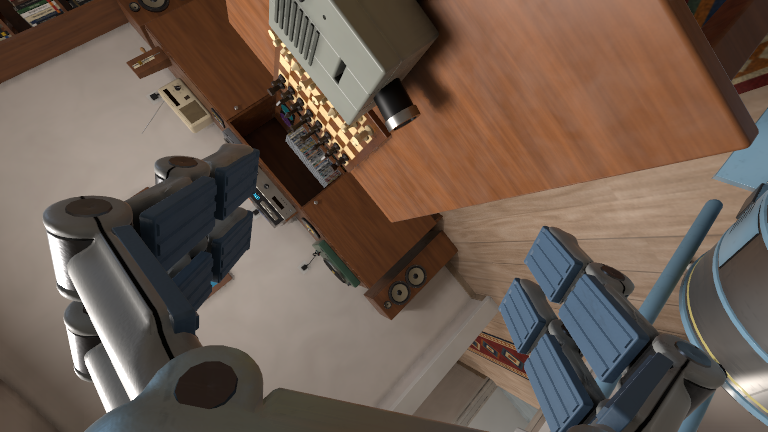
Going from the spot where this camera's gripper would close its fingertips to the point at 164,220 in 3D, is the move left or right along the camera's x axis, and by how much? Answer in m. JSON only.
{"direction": "left", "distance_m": 0.056}

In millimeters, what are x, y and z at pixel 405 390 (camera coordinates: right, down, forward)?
(165, 1335, 2582)

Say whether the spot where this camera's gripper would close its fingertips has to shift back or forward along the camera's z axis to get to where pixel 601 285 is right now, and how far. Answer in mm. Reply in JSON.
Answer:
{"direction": "back", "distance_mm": 41}

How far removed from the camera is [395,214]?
3.474 ft

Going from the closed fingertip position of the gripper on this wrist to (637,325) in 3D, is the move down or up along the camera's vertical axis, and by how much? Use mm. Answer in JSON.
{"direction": "down", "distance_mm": 21}

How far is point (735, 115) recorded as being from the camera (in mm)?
295

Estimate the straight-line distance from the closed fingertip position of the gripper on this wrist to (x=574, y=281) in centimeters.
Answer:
7.3

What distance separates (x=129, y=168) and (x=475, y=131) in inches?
100.78

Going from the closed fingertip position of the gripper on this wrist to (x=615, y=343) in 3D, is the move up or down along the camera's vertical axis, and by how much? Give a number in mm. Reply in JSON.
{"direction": "down", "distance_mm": 27}

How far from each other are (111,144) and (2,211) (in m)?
0.698

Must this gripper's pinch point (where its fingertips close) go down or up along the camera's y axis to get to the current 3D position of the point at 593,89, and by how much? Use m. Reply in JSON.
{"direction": "up", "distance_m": 0.146}

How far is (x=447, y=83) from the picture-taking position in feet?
1.702

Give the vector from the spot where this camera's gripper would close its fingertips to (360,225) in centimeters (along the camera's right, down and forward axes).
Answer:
(-16.3, 5.6, 214.8)

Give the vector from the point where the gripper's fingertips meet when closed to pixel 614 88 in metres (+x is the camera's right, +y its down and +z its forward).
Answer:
(0.235, -0.141, 0.200)

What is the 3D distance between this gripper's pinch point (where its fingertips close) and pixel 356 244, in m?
2.143

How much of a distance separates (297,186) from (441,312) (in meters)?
1.630

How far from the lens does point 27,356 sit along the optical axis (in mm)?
2021

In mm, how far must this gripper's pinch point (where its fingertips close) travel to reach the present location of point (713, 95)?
338

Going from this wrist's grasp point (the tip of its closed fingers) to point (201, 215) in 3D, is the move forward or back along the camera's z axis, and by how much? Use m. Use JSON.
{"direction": "back", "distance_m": 0.050}

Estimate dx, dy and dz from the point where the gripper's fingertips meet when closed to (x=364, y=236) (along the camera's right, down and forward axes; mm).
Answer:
(-136, 131, 2150)
